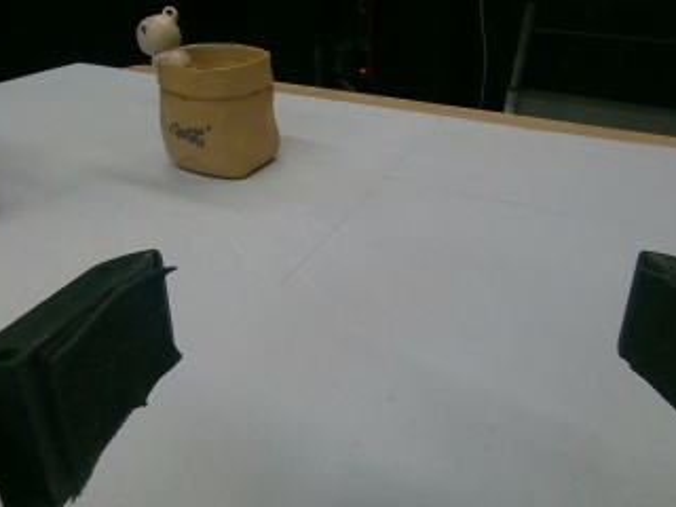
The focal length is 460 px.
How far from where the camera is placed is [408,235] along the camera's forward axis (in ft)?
0.872

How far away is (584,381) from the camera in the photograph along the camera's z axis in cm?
17.8

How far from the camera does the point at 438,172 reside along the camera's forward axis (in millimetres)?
335

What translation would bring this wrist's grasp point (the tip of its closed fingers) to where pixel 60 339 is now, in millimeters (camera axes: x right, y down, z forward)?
(-49, 5, -51)

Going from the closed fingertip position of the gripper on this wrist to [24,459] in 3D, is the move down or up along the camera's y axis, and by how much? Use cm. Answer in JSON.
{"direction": "down", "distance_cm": 1.9}

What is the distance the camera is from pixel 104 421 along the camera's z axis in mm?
68

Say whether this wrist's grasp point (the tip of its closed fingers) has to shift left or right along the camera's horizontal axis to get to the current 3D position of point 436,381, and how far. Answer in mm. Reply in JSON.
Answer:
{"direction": "right", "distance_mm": 26}

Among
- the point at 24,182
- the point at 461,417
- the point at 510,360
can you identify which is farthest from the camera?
the point at 24,182

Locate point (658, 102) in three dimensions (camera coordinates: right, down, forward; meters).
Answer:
(1.006, -0.475, 1.392)

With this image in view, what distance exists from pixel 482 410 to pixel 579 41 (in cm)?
162.2

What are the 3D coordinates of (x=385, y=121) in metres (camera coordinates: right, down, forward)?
(0.045, -0.123, 0.426)

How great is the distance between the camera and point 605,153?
1.164 ft

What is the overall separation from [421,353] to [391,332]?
0.056ft

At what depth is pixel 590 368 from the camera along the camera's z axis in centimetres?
18.3

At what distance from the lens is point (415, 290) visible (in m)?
0.226

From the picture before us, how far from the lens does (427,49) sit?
169.9 centimetres

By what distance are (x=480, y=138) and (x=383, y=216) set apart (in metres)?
0.159

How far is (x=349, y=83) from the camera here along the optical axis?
2023mm

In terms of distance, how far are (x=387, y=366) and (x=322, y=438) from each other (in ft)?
0.135

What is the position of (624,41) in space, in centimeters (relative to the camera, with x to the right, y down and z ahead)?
(88.0, -65.3, 136.5)

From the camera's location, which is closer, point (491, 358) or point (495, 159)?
point (491, 358)

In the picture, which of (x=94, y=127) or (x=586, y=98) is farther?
(x=586, y=98)

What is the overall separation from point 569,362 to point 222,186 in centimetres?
24.1

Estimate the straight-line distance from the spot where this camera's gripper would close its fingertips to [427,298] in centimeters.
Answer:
11.4

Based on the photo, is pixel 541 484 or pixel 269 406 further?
pixel 269 406

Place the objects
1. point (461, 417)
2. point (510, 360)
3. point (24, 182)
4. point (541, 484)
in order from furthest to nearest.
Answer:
point (24, 182)
point (510, 360)
point (461, 417)
point (541, 484)

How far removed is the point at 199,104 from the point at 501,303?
0.222 meters
